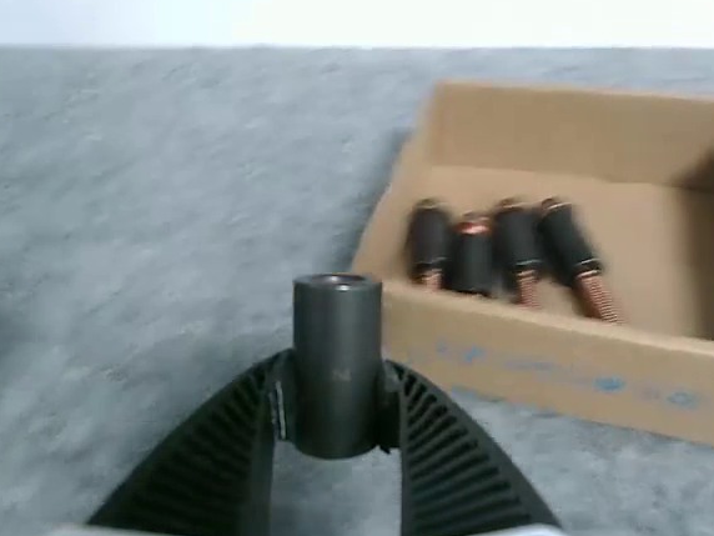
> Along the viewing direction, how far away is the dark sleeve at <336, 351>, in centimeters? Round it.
12 cm
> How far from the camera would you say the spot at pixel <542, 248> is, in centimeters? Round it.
26 cm
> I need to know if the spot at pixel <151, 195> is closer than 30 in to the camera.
yes
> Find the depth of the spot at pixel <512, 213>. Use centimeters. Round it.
26 cm
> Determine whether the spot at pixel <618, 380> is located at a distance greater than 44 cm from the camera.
no
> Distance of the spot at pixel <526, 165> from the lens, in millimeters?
304 mm
